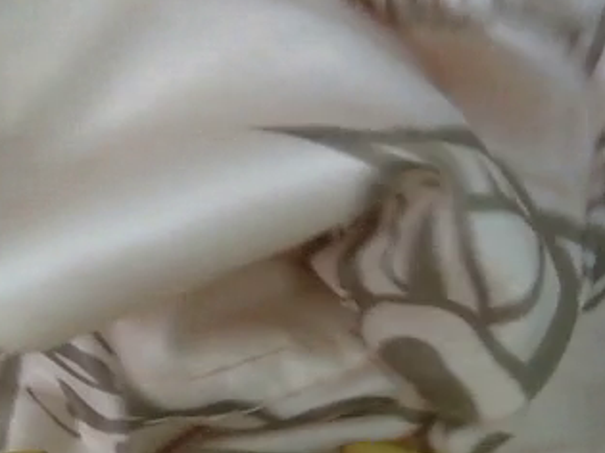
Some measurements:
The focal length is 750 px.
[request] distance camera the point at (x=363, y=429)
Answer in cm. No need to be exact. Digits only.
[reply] 10
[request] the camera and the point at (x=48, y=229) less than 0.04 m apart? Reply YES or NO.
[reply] NO.
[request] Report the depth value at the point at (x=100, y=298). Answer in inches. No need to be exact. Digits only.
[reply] 3
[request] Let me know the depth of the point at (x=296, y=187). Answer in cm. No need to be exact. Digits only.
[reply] 8
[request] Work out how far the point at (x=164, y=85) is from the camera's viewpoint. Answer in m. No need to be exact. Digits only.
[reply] 0.09
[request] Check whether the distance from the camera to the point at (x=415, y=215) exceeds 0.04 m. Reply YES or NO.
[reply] YES.
